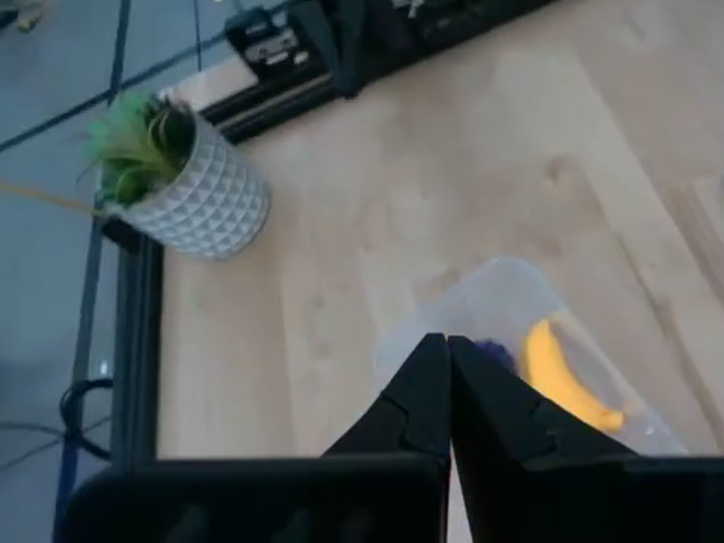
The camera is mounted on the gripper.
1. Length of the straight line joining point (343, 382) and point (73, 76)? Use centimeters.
279.2 cm
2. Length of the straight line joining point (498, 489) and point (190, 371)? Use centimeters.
50.3 cm
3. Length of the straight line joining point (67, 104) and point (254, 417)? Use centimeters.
259.2 cm
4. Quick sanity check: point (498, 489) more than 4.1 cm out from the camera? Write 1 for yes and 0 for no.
1
